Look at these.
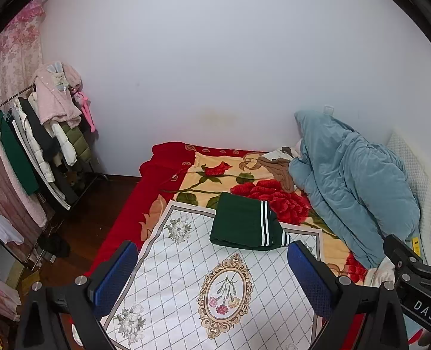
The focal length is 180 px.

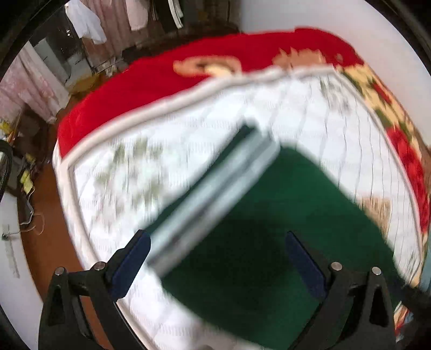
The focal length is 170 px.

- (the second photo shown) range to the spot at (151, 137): 235 millimetres
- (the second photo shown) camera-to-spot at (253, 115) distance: 257 millimetres
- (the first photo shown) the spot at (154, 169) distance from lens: 1099 millimetres
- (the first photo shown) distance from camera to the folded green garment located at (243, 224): 739 millimetres
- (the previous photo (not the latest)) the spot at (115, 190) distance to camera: 1557 millimetres
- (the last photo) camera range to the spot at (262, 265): 180 millimetres
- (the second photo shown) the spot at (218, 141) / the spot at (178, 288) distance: 211 millimetres
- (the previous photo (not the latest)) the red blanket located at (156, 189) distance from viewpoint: 977 millimetres
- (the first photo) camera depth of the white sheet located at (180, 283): 585 millimetres
